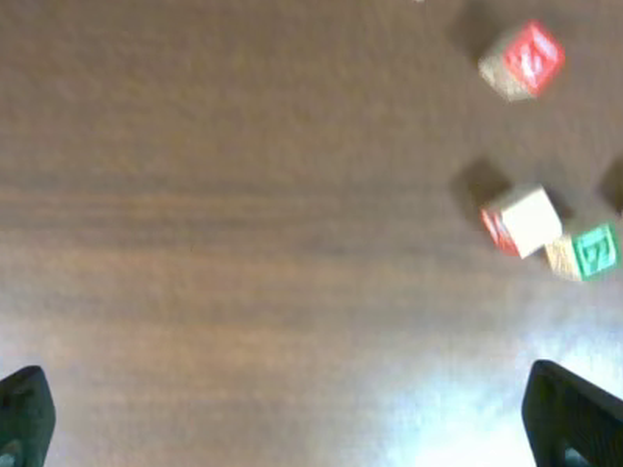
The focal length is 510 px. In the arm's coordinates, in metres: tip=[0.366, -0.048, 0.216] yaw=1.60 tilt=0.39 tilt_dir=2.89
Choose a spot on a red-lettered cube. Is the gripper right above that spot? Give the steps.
Red-lettered cube: pixel (520, 64)
Going straight down, the gripper lands at: (249, 236)
Gap right in the picture ≈ 0.157 m
Gap up in the picture ≈ 0.104 m
Picture right, in the arm's axes = (cos(yaw), sin(yaw)) = (cos(1.60), sin(1.60)) = (-0.029, 1.000)
Picture up, in the arm's axes = (-sin(yaw), cos(yaw)) = (-1.000, -0.029)
Move = gap right * picture right + gap up * picture up = 0.157 * (-0.029, 1.000) + 0.104 * (-1.000, -0.029) = (-0.109, 0.154) m
Goal = tip + move = (0.366, -0.048) + (-0.109, 0.154) = (0.257, 0.106) m
Distance to move = sqrt((-0.109)^2 + 0.154^2) = 0.189 m
Lined up (within 0.02 m)? 0.189 >= 0.02, so no
